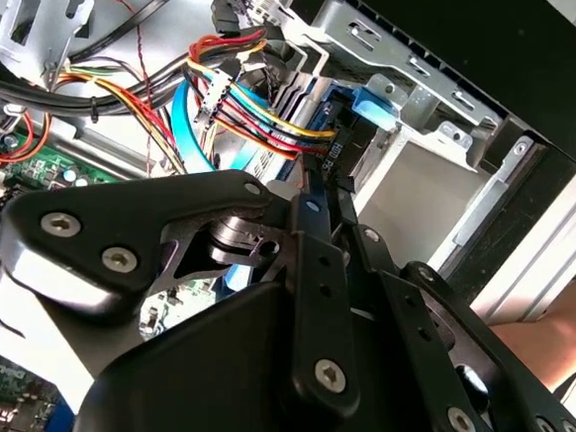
<question>Distance from camera: which is greater, the spot at <126, 297> or the spot at <491, 140>? Tell me briefly.</question>
<answer>The spot at <491, 140> is more distant.</answer>
<question>Seen from the camera, which is farther off, the spot at <104, 98> or the spot at <35, 272>? Tell me briefly.</question>
<answer>That's the spot at <104, 98>.</answer>
<question>Estimate how far the spot at <326, 12> lies from the spot at <304, 226> in the physical scene. In inches, please. Tell me briefly.</question>
<answer>Around 2.9 in, point to point.</answer>
<question>What's the camera's distance to the spot at <304, 226> (inches)? Tell me briefly.</question>
<answer>The spot at <304, 226> sits about 4.2 in away.</answer>
<question>Depth estimate for the spot at <64, 262>, please. In inches, please. Tell me briefly.</question>
<answer>2.5 in, roughly.</answer>
<question>Any idea how far the spot at <126, 297> is from the spot at <491, 140> (inches)? Tell me briefly.</question>
<answer>About 5.6 in, straight-line.</answer>
<question>What distance is the spot at <326, 12> from the camera at (inches)? Tell me briefly.</question>
<answer>5.0 in or so.</answer>
<question>The spot at <64, 262> is how far from the spot at <104, 98> (inches)? Tell me briefly.</question>
<answer>About 7.7 in.</answer>
